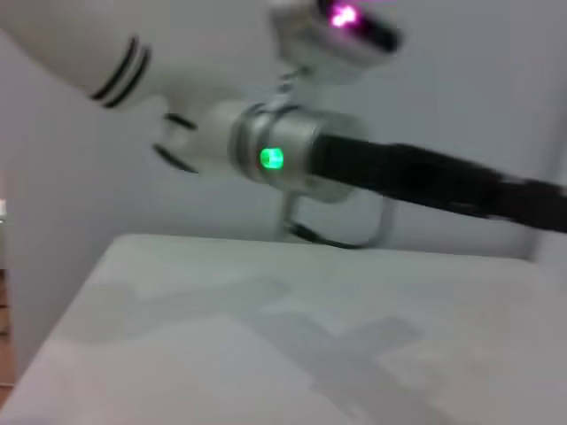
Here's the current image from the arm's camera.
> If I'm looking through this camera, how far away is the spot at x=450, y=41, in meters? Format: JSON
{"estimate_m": 0.670}
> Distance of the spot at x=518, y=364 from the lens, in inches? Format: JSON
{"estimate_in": 21.2}
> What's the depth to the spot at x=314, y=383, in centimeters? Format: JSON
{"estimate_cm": 47.5}
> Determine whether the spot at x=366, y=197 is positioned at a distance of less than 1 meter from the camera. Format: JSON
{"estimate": true}
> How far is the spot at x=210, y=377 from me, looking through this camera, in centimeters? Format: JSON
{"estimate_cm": 46.7}
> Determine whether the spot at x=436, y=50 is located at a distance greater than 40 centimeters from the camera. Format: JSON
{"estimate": true}
